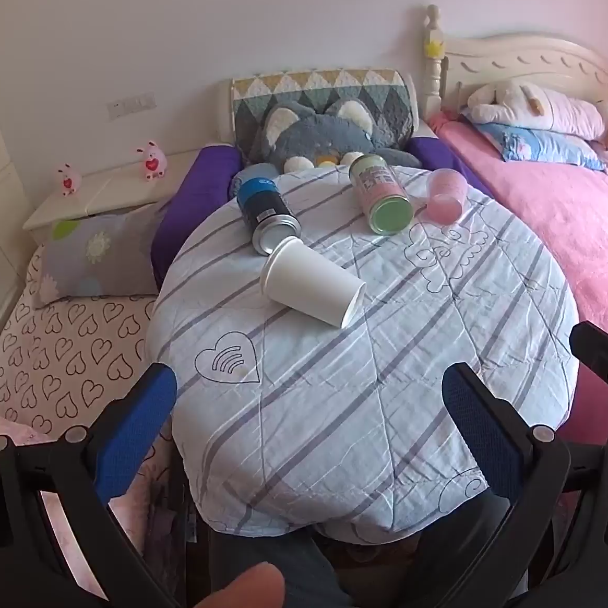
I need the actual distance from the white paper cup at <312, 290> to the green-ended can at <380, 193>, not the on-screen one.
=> 7.0 inches
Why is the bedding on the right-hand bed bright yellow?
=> The bedding on the right-hand bed is pink, not yellow.
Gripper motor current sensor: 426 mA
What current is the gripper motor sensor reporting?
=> 426 mA
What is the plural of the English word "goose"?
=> Geese
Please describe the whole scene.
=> A round surface covered with striped, quilted fabric stands in a bedroom, with two cans and two cups lying or standing on it. Behind it are a grey plush animal and a patterned cushion, with a pink bed to the right and heart-print bedding to the left. Black gripper jaws with blue pads reach in from the bottom.
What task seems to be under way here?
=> Two grippers seem about to pick up or rearrange the cups and cans on the covered surface.
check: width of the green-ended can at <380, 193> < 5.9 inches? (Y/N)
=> Y
